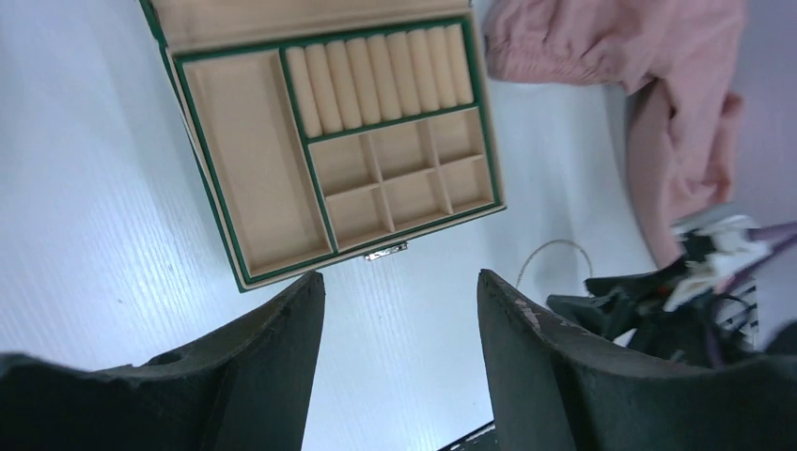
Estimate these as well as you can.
So if I just push forward from here, do I pass within 38 mm of the box located at (330,91)? No.
The box located at (330,91): how far in front of the fingers, along the direction the hand points? 181 mm.
